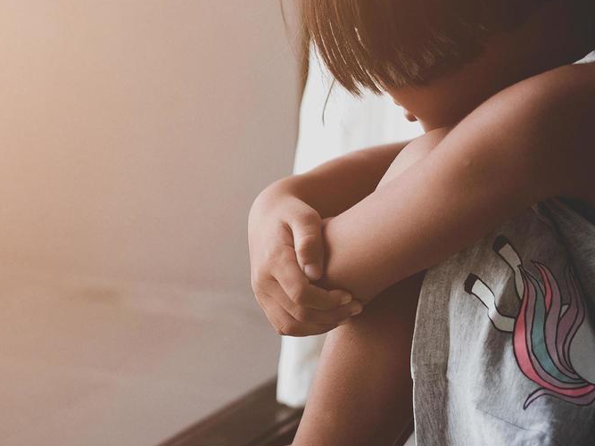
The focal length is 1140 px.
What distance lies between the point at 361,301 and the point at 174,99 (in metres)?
1.27

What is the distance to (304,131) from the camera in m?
1.29

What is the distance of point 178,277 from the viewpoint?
204cm

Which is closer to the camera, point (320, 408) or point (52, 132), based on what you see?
point (320, 408)

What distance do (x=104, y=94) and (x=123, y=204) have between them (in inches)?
8.1

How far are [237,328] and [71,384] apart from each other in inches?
15.3

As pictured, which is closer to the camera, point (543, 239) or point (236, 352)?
point (543, 239)

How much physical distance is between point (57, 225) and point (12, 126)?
22 centimetres

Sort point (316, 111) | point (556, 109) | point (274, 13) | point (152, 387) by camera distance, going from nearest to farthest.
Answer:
point (556, 109) → point (316, 111) → point (152, 387) → point (274, 13)

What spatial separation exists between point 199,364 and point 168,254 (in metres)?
0.39

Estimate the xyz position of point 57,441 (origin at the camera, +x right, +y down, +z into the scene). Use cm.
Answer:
(-28, 26, 135)

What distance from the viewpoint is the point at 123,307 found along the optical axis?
2.00m

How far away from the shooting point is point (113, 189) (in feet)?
6.85

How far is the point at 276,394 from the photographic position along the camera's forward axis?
142 centimetres

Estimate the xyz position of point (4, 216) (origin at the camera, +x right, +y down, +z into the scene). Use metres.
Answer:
(-0.57, -0.01, 2.20)

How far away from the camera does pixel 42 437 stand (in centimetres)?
137

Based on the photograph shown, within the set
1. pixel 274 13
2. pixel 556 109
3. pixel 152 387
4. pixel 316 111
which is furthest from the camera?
pixel 274 13

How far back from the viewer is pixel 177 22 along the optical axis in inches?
79.3

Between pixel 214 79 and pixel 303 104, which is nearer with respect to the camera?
pixel 303 104

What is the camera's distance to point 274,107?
196cm

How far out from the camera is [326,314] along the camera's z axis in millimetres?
819

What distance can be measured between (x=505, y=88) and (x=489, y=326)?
165 mm

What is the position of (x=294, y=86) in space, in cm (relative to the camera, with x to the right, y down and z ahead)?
(0, -23, 193)
